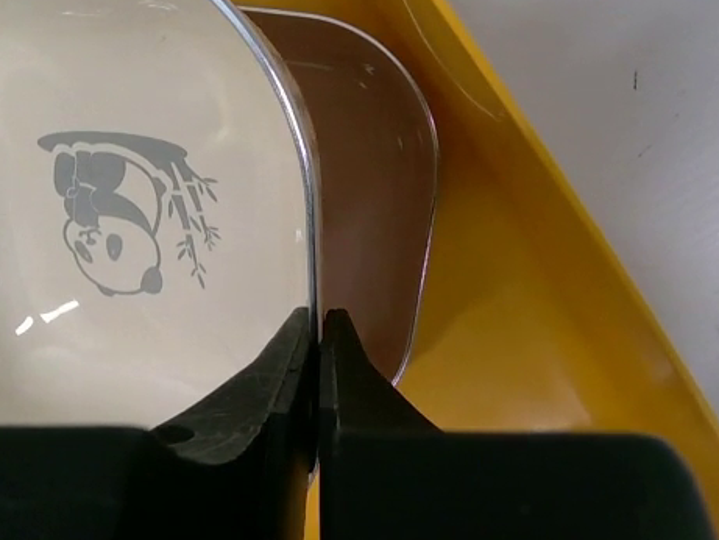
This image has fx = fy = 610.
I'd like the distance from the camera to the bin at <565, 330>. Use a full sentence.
The range from the camera to the bin at <565, 330> is 21.9 cm.
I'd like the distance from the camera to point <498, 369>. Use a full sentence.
The range from the camera to point <498, 369> is 23.0 cm.
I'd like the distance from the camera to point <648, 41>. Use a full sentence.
The range from the camera to point <648, 41> is 20.5 cm.
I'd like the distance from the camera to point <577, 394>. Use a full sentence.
The range from the camera to point <577, 394> is 22.6 cm.
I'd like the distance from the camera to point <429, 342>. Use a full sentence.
The range from the camera to point <429, 342> is 23.4 cm.
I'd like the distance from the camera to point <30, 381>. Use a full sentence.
The range from the camera to point <30, 381> is 19.0 cm.
